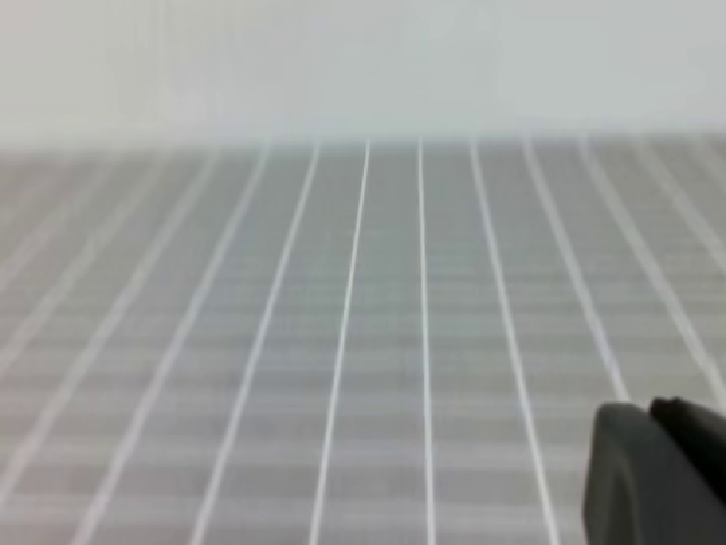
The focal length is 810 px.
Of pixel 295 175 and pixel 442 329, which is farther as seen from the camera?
pixel 295 175

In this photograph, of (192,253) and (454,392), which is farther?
(192,253)

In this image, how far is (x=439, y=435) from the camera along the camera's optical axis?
376 mm

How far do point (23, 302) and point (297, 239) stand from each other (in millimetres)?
186

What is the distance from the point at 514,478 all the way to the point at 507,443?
24 mm

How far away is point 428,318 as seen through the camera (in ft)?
1.56

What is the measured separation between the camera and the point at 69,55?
72.9 centimetres

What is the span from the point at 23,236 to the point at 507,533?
430 millimetres

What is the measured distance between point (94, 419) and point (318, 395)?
11.0 cm

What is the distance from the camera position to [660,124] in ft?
2.46

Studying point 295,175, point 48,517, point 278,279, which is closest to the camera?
point 48,517

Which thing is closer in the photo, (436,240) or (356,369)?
(356,369)

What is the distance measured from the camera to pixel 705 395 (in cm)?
40.1

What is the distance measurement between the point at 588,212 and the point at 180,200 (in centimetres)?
31.3

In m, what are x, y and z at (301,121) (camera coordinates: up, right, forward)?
(0.140, -0.057, 0.758)

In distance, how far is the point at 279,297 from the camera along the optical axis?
0.50 metres

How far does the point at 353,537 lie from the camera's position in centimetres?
32.0

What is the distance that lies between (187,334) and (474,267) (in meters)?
0.19

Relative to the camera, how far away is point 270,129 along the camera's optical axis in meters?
0.76

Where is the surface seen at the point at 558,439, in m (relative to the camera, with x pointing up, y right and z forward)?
(-0.076, 0.088, 0.373)

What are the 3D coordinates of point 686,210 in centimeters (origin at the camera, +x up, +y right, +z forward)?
(4.4, 23.1, 60.1)

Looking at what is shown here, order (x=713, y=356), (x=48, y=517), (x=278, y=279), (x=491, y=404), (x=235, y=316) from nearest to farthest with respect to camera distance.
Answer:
1. (x=48, y=517)
2. (x=491, y=404)
3. (x=713, y=356)
4. (x=235, y=316)
5. (x=278, y=279)

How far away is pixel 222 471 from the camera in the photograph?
14.06 inches
